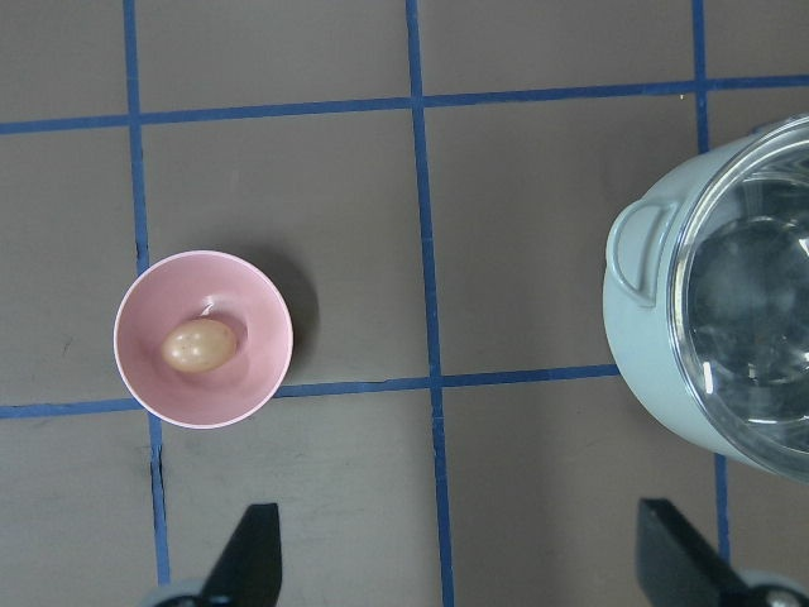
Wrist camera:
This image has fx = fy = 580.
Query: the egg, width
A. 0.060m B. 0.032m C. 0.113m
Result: A
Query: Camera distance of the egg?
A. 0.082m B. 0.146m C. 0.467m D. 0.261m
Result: C
